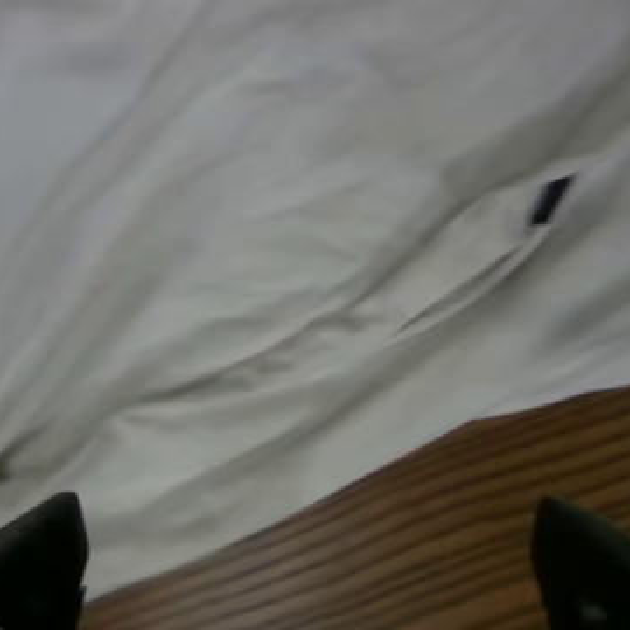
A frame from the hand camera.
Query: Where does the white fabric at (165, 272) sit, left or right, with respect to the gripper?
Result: Left, that's it.
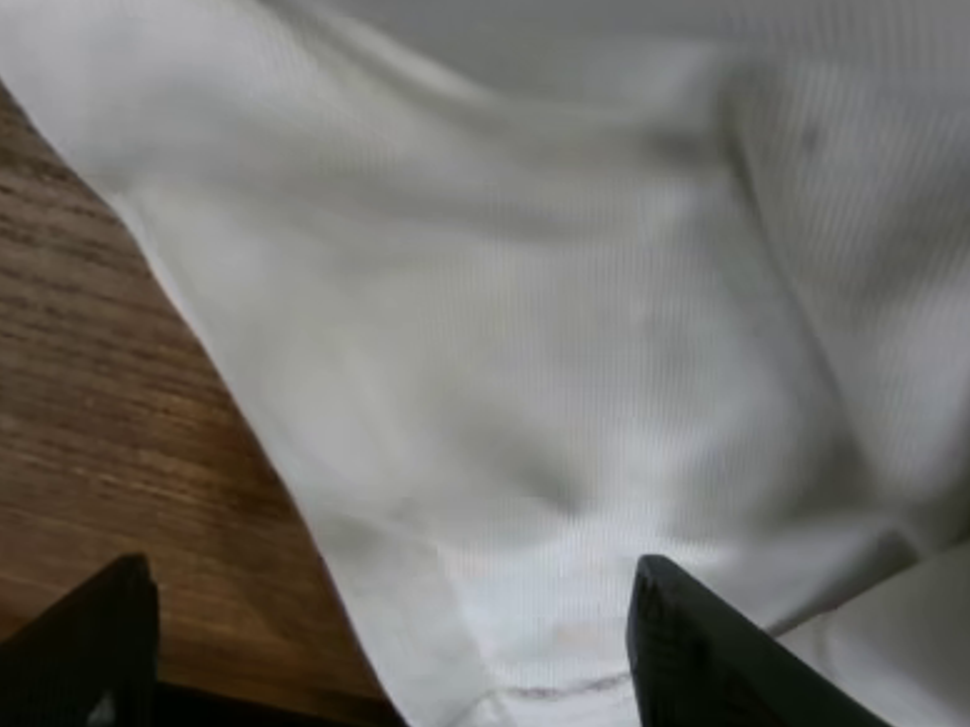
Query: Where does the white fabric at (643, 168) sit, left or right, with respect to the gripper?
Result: Right, that's it.
